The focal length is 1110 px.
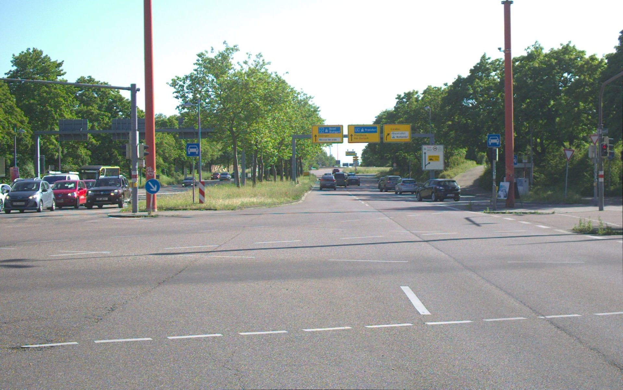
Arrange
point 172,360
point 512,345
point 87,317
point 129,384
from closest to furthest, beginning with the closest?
point 129,384, point 172,360, point 512,345, point 87,317

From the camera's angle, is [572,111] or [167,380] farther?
[572,111]

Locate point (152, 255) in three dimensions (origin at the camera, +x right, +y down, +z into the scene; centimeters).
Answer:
(-299, 121, 2118)

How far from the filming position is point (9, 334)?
36.4 feet

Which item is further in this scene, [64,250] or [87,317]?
[64,250]

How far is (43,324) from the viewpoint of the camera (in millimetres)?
11916

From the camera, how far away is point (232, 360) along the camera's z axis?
31.7 ft

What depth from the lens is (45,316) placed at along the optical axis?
12410mm

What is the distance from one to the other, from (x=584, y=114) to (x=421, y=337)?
212 ft

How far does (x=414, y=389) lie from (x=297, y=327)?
138 inches

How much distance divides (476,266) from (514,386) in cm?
1088

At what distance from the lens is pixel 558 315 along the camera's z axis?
502 inches

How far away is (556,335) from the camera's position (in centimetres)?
1107

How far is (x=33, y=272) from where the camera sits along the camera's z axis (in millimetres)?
17899

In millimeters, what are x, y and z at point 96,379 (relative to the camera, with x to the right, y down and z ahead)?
(-1677, 1469, 8741)

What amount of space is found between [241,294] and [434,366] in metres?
5.67

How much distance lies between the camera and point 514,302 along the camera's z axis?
13.8m

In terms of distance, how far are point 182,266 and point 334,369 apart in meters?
10.1

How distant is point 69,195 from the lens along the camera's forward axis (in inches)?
2238

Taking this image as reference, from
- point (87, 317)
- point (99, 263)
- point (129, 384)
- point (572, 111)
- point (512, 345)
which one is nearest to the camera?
point (129, 384)

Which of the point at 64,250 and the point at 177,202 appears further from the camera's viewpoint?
the point at 177,202

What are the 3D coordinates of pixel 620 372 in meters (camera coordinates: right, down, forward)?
(2.56, 1.47, 9.13)

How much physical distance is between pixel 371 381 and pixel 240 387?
1.02 m
